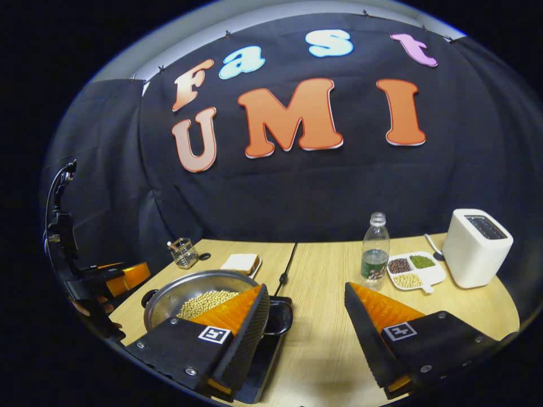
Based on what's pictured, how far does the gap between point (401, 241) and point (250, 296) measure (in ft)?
1.784

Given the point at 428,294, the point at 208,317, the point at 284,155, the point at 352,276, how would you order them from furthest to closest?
the point at 284,155 > the point at 352,276 > the point at 428,294 > the point at 208,317

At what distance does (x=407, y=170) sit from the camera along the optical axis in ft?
1.384

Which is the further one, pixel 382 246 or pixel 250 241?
pixel 250 241

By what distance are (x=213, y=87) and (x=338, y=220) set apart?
2.408 feet

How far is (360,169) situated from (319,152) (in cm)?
13.5

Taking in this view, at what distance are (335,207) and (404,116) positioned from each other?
1.323ft

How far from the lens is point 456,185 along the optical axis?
36.2 centimetres

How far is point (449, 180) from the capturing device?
369mm

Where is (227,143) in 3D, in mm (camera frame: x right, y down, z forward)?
(-160, -237, 591)

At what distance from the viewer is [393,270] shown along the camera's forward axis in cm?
33.6

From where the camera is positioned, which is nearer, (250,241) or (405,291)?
(405,291)

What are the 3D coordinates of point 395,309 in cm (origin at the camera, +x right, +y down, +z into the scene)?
(7.4, 7.7, 7.5)

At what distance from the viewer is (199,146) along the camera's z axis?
25.26 inches

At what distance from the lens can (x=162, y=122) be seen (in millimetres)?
672

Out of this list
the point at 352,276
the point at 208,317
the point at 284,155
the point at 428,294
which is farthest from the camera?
the point at 284,155

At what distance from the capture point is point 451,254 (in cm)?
25.3

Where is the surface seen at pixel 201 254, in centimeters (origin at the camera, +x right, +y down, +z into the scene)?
(-28.6, 22.1, 65.4)

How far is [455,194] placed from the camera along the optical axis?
371 mm

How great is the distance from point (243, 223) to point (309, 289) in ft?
1.287

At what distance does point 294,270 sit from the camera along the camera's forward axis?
46.2 cm

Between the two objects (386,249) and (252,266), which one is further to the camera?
(252,266)

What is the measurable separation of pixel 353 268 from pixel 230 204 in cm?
49.0
